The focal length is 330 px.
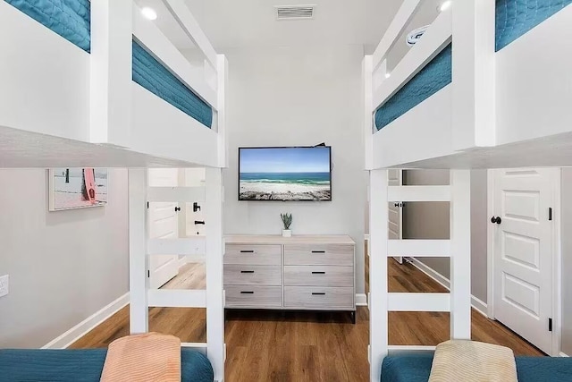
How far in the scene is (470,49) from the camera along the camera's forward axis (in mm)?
600

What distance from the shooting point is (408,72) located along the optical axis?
1031mm

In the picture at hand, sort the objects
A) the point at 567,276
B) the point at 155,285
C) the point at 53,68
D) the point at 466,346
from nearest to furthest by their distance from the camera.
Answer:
the point at 53,68, the point at 466,346, the point at 567,276, the point at 155,285

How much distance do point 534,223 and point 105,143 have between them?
2834 mm

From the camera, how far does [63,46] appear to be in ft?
1.71

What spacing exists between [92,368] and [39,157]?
97 centimetres

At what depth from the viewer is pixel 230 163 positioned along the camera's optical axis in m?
3.46

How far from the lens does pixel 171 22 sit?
9.75 ft

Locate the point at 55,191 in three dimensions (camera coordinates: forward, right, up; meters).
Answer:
(2.36, -1.65, 0.00)

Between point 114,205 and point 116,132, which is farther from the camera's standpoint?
point 114,205

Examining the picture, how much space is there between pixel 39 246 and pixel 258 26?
247 cm

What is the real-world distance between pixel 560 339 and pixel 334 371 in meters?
1.51

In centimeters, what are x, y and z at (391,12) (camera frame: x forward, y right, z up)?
(275, 88, 149)

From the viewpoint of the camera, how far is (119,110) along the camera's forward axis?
636 mm

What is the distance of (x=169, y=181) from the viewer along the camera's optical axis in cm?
410

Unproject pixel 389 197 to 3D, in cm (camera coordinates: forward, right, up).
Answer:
(164, 51, -3)

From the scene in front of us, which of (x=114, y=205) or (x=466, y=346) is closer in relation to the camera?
(x=466, y=346)

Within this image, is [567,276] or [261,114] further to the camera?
[261,114]

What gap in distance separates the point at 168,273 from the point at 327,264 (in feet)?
7.11

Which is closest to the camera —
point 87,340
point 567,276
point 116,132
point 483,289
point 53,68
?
point 53,68

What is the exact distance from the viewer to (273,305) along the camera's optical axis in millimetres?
2957

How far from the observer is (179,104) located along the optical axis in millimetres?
1085

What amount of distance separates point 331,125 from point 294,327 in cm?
199
